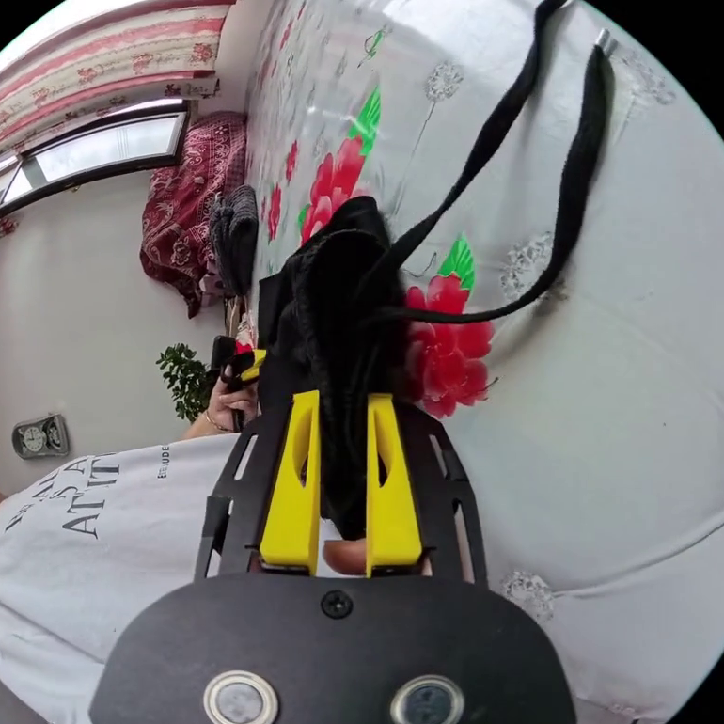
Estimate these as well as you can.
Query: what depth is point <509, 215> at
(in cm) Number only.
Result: 11.2
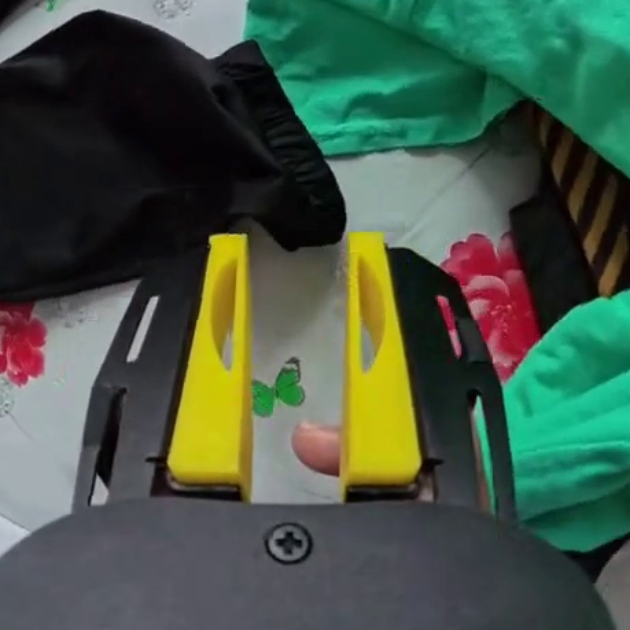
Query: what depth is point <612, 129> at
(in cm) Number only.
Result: 12.6
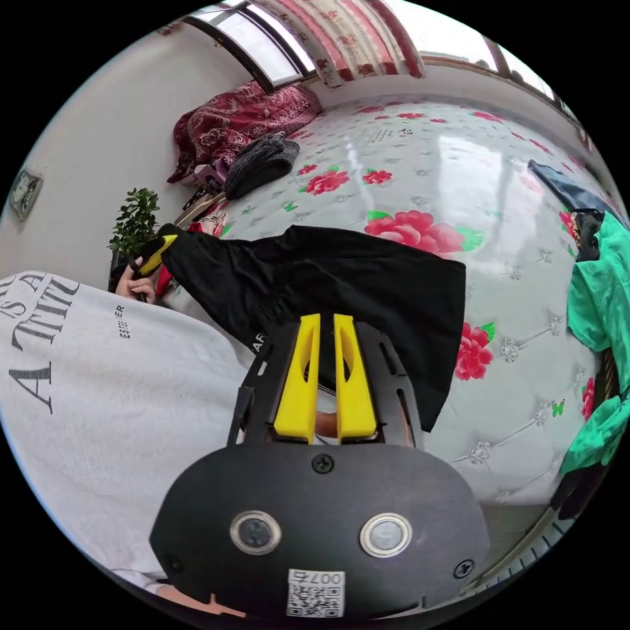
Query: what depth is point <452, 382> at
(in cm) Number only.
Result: 21.8
